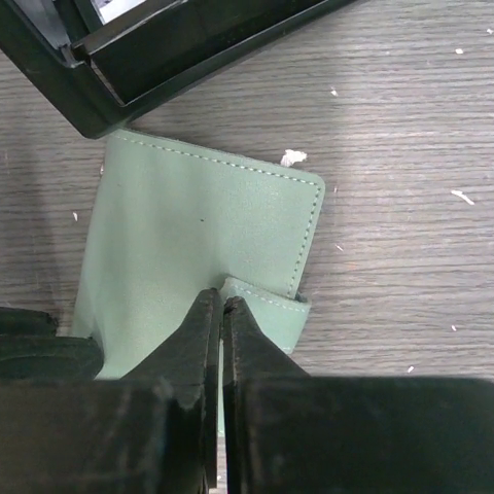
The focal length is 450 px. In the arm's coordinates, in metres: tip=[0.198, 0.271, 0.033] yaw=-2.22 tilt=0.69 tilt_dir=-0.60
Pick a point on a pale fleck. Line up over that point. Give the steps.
Pale fleck: at (293, 156)
Going straight down, the gripper lands at: (226, 288)
Gap right in the picture ≈ 0.024 m
Gap up in the picture ≈ 0.050 m
Picture right, in the arm's axes = (cos(yaw), sin(yaw)) = (cos(-2.22), sin(-2.22)) = (-0.605, -0.797)
Picture up, in the arm's axes = (-sin(yaw), cos(yaw)) = (0.797, -0.605)
Move = gap right × picture right + gap up × picture up = 0.024 × (-0.605, -0.797) + 0.050 × (0.797, -0.605) = (0.025, -0.049) m
New position = tip + move = (0.198, 0.271) + (0.025, -0.049) = (0.223, 0.222) m
Length of the move = √(0.025² + (-0.049)²) = 0.055 m
Already lined up (within 0.02 m)? 0.055 ≥ 0.02, so no
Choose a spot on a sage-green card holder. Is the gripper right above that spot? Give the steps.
Sage-green card holder: at (206, 213)
Going straight down, the gripper lands at: (226, 288)
Gap right in the picture ≈ -0.007 m
Gap up in the picture ≈ 0.030 m
Picture right, in the arm's axes = (cos(yaw), sin(yaw)) = (cos(-2.22), sin(-2.22)) = (-0.605, -0.797)
Picture up, in the arm's axes = (-sin(yaw), cos(yaw)) = (0.797, -0.605)
Move = gap right × picture right + gap up × picture up = -0.007 × (-0.605, -0.797) + 0.030 × (0.797, -0.605) = (0.028, -0.013) m
New position = tip + move = (0.198, 0.271) + (0.028, -0.013) = (0.226, 0.258) m
Length of the move = √(0.028² + (-0.013)²) = 0.031 m
Lined up (within 0.02 m)? 0.031 ≥ 0.02, so no
